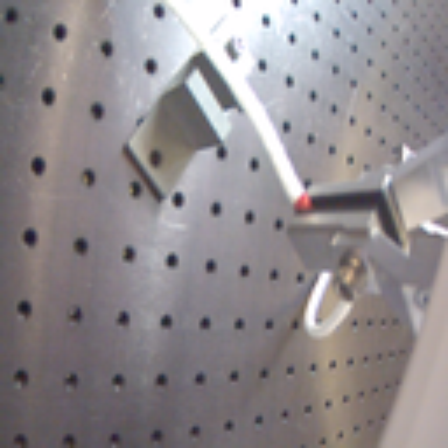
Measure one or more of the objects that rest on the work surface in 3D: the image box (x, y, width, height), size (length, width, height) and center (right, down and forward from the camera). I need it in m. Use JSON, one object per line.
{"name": "metal angle bracket", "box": [126, 52, 112, 148], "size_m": [0.054, 0.032, 0.030], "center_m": [-0.019, -0.038, 0.181]}

